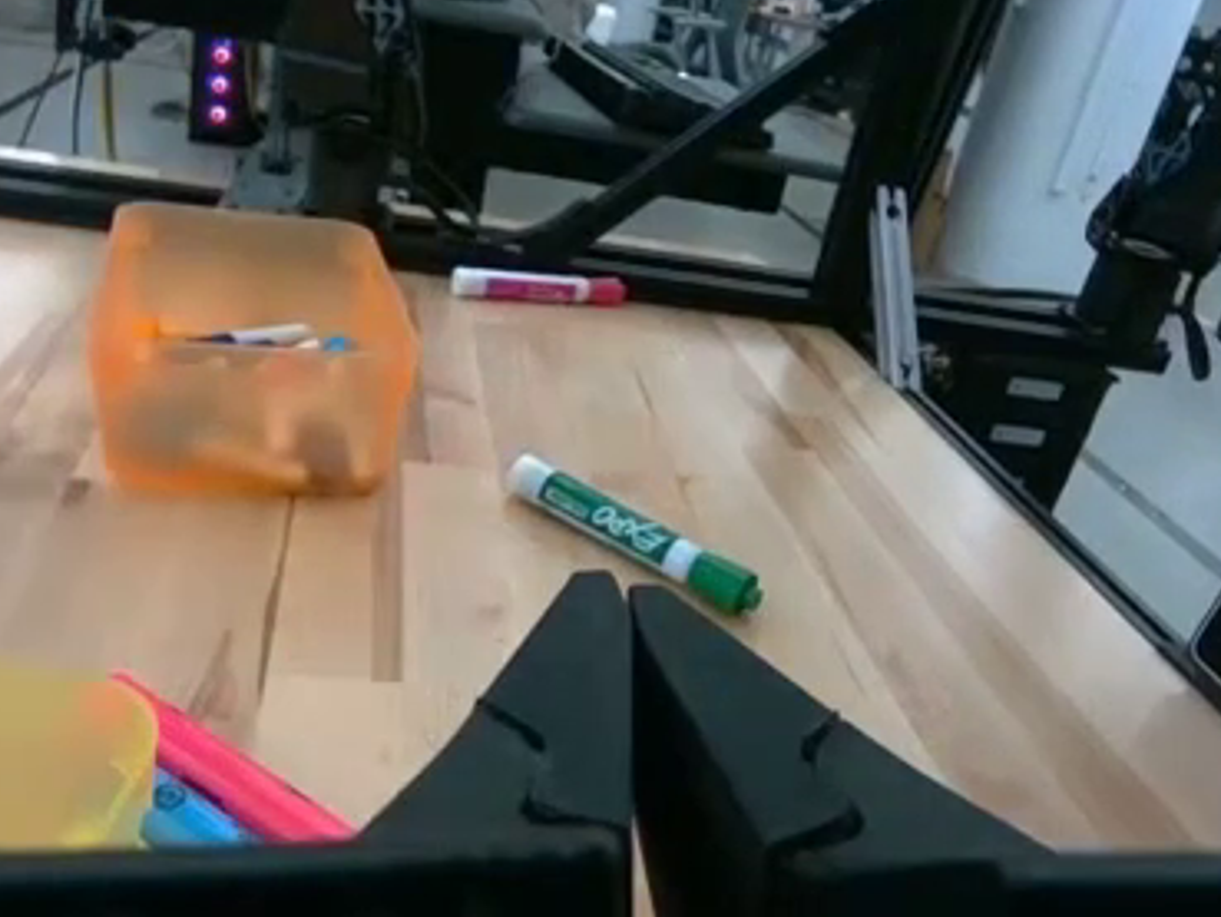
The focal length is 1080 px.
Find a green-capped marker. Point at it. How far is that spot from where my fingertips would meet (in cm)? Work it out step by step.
Where the fingertips would meet: pixel (638, 628), depth: about 11.0 cm
Green-capped marker: pixel (636, 534), depth: about 44.1 cm
Forward = object depth - fingertip depth = 44.1 - 11.0 = 33.1 cm
Right of the fingertips: about 3.0 cm
Down from the fingertips: about 2.0 cm
Straight-line distance = sqrt(forward^2 + right^2 + down^2) = sqrt(33.1^2 + 3.0^2 + 2.0^2) = 33.3 cm
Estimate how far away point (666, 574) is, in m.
0.431
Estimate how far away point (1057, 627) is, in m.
0.453
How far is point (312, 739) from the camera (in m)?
0.315
